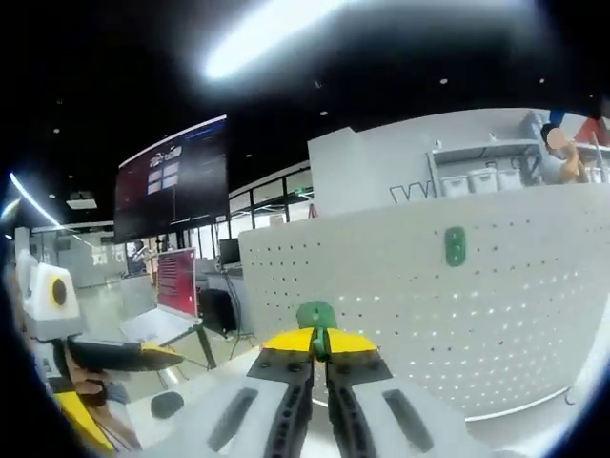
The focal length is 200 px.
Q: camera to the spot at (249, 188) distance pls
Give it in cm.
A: That's 477.5 cm.
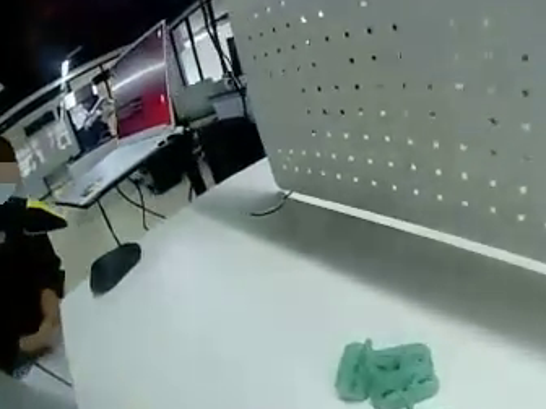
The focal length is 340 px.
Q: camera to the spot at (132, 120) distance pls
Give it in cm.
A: That's 82.2 cm.
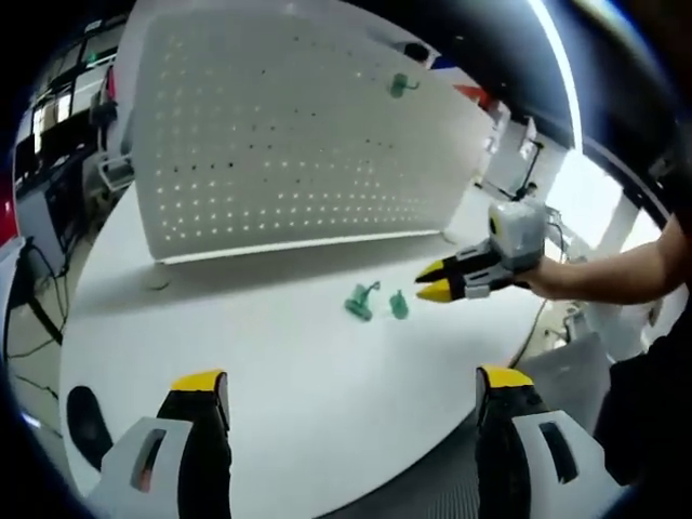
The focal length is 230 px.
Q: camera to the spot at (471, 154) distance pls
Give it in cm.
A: That's 47.2 cm.
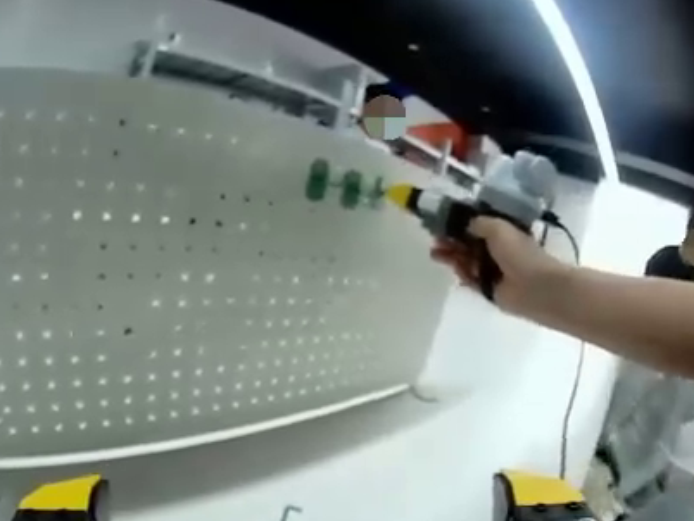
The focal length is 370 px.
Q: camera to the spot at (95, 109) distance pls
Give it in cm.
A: That's 21.6 cm.
